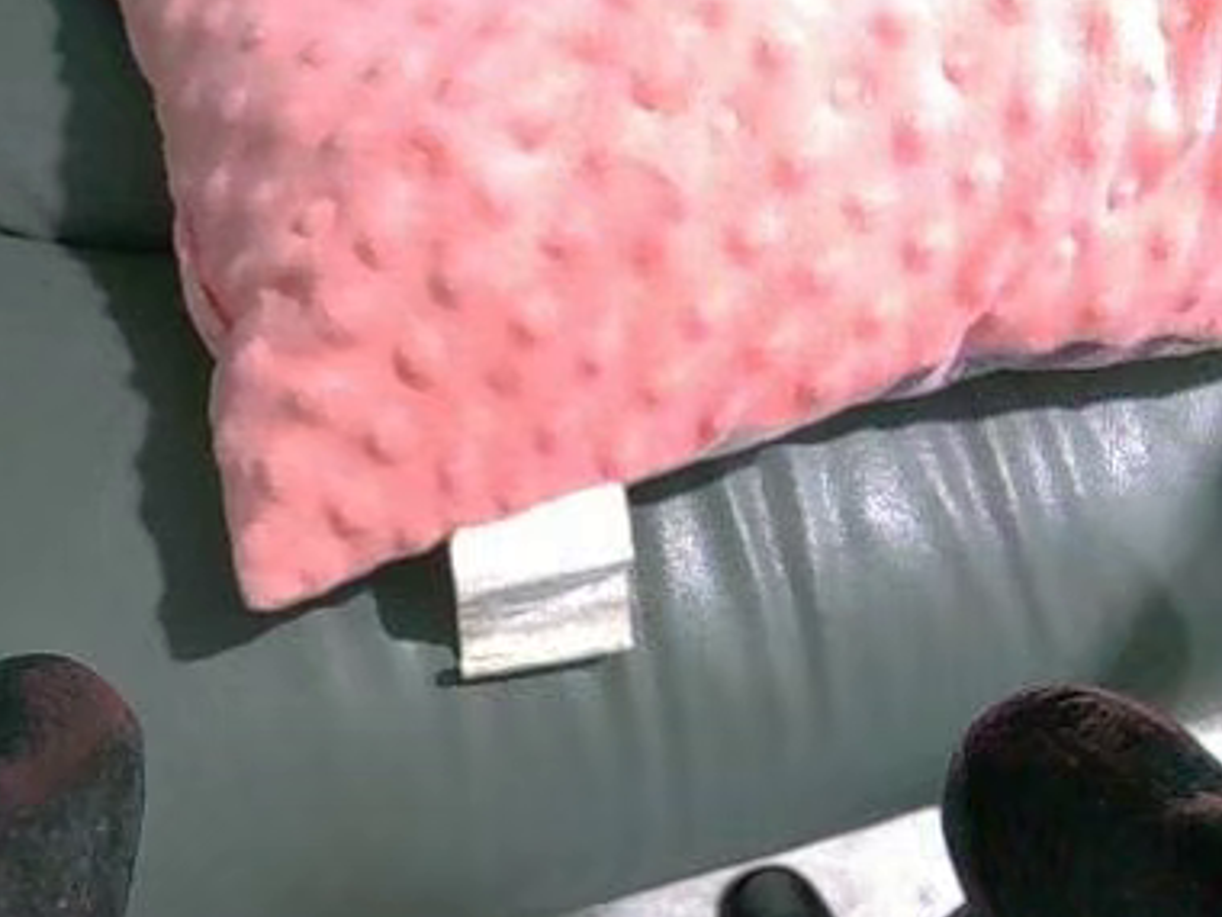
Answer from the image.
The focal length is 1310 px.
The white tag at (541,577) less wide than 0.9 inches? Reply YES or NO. NO
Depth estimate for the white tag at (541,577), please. 31.2 centimetres
